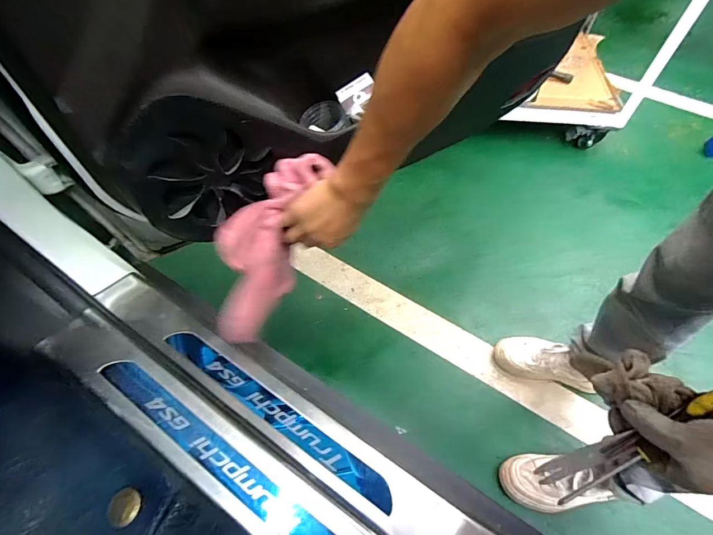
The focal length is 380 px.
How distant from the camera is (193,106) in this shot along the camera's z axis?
0.391 metres

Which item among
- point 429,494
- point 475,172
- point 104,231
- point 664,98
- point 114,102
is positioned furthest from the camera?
point 664,98

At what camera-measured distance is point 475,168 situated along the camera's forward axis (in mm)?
1356

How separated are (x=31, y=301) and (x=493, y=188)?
1268mm

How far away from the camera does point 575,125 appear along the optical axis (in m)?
1.381

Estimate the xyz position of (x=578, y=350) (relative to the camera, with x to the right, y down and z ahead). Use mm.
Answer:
(497, 186, 854)

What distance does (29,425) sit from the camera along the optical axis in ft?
1.683

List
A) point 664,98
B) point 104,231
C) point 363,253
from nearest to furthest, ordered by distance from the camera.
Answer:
point 104,231 → point 363,253 → point 664,98

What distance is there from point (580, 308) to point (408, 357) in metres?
0.511

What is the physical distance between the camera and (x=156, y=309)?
1.918 feet

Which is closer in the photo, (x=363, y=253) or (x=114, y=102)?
(x=114, y=102)

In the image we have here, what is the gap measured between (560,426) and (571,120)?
1.066 metres

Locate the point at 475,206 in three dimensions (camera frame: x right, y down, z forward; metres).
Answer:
(0.399, -0.204, 1.284)

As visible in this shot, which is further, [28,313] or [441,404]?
[441,404]

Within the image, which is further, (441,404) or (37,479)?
(441,404)

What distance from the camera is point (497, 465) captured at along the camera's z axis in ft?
2.772

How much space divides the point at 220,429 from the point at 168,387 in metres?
0.085

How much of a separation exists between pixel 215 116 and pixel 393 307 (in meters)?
0.753

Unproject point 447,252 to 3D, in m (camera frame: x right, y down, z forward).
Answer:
(0.281, -0.045, 1.177)

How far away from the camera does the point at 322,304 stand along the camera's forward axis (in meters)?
1.066

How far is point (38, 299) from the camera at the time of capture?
0.490m

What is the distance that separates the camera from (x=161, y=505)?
47.6 cm

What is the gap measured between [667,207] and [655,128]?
0.500 metres
